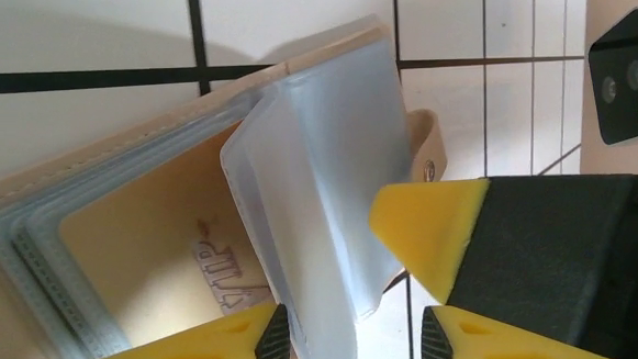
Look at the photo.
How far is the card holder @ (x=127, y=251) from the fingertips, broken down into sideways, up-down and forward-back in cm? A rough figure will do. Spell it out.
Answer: left: five centimetres, then up: one centimetre, then forward: one centimetre
